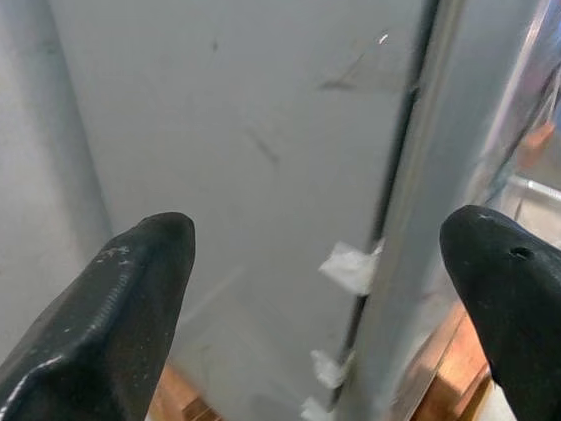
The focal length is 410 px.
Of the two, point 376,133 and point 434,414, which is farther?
point 434,414

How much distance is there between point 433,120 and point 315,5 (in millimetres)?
84

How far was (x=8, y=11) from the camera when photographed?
448 millimetres

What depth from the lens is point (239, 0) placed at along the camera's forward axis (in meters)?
0.24

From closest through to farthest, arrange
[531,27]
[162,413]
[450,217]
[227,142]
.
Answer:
[450,217] < [531,27] < [227,142] < [162,413]

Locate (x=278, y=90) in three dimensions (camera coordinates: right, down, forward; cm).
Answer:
(-0.1, -7.4, 25.0)

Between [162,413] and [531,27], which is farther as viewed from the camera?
[162,413]

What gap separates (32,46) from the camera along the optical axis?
47.8cm

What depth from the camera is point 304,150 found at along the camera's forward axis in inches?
10.10

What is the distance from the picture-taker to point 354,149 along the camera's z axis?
228mm

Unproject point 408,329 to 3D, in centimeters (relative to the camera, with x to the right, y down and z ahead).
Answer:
(8.8, 8.2, 27.5)

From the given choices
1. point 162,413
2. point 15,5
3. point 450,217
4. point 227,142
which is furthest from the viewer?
point 162,413

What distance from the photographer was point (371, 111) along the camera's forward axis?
209 mm

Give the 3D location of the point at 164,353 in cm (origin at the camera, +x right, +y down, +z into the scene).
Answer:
(-2.3, 2.8, 8.1)

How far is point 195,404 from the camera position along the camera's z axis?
69.5 cm

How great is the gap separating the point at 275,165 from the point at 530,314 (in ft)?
0.74

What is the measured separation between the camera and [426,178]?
0.21 meters

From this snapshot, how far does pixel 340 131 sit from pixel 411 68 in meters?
0.06

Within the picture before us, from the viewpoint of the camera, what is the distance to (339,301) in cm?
29.8

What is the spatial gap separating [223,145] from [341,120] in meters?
0.12

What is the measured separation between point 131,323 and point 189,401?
706mm

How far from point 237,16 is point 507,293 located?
0.23 m

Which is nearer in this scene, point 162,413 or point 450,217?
point 450,217
